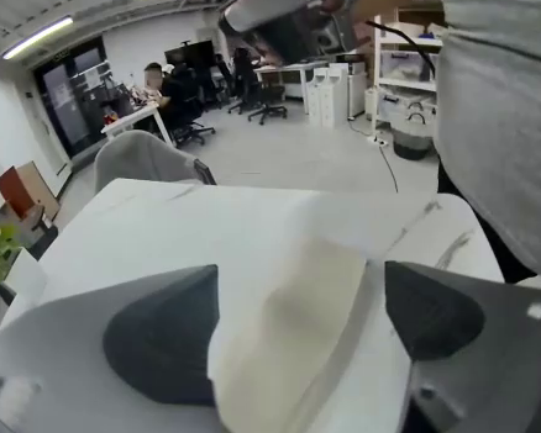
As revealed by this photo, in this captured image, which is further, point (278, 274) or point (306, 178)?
point (306, 178)

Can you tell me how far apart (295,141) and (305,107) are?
1.043 meters

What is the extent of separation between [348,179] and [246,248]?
136.2cm

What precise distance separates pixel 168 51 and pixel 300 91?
11.328ft

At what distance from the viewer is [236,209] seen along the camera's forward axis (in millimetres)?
244

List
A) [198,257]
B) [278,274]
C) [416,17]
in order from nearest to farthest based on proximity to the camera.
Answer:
[278,274], [198,257], [416,17]

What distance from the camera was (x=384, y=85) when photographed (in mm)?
1399

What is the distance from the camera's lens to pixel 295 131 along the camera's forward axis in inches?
85.78

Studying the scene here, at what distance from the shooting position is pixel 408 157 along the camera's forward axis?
1.304 m

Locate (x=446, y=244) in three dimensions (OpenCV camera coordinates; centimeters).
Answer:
(16.6, 3.7, 13.5)

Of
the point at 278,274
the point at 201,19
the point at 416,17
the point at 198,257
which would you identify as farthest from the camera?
the point at 201,19

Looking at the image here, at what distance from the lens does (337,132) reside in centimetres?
192.6

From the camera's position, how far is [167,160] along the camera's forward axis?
2.314 feet

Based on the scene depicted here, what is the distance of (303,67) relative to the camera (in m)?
2.057

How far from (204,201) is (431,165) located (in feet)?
5.868

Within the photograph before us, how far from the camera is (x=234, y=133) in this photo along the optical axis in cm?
253.5

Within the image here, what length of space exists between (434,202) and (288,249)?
17.5cm

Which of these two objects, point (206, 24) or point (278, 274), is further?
point (206, 24)

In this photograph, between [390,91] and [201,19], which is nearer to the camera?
[390,91]

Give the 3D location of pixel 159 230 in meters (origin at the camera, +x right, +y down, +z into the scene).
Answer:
(-0.157, 0.024, 0.258)

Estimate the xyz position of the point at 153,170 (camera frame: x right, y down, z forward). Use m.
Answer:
(-0.499, -0.171, 0.730)

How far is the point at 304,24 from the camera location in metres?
0.132

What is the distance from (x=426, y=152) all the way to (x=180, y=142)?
318.8 centimetres
